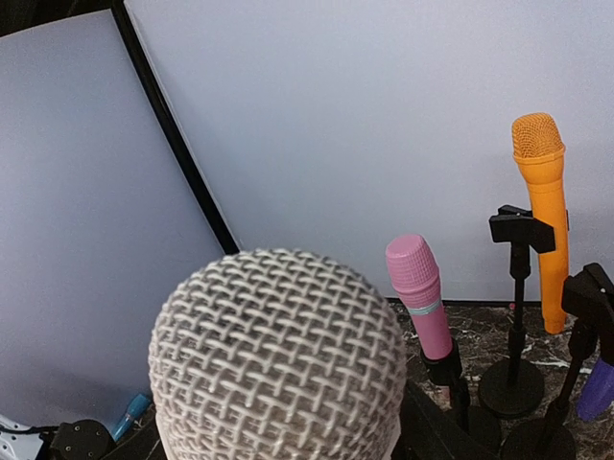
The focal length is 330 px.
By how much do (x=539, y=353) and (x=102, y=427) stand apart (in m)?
0.624

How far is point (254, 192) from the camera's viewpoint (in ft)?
2.589

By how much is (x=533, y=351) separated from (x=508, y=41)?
1.597 feet

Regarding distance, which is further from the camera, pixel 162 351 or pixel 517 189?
pixel 517 189

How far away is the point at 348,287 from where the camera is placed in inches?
2.84

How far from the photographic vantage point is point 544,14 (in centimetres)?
29.0

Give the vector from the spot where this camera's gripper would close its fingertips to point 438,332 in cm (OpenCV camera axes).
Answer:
(13.9, 4.9, 20.2)

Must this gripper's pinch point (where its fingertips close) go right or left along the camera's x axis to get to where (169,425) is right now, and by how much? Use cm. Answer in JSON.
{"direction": "left", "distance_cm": 2.8}

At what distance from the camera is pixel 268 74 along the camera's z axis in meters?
0.585

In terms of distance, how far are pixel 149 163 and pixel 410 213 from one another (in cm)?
63.5

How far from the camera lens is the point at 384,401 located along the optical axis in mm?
62

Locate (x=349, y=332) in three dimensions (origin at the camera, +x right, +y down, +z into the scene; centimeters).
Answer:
(1.1, 2.1, 6.5)

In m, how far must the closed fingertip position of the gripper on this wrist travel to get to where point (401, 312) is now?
0.617

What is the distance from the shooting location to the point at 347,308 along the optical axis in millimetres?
68

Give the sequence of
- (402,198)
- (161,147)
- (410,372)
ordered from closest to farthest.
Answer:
(410,372) < (402,198) < (161,147)

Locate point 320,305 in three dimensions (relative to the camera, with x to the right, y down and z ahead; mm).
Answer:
(5, 16, 67)

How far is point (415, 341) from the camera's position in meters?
0.573

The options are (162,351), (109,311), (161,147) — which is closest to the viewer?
(162,351)

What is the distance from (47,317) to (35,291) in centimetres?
6.2

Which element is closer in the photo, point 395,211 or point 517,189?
point 517,189

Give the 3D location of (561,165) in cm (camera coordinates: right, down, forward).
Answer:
(21.8, -5.4, 20.8)

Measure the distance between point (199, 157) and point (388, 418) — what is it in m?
0.854

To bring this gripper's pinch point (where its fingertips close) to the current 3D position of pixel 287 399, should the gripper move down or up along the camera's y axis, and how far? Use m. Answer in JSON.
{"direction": "up", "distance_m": 0.021}

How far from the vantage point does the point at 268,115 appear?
0.642 m

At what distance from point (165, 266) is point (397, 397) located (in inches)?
32.22

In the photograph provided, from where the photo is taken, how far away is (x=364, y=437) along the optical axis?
0.189 feet

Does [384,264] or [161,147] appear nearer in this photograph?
[384,264]
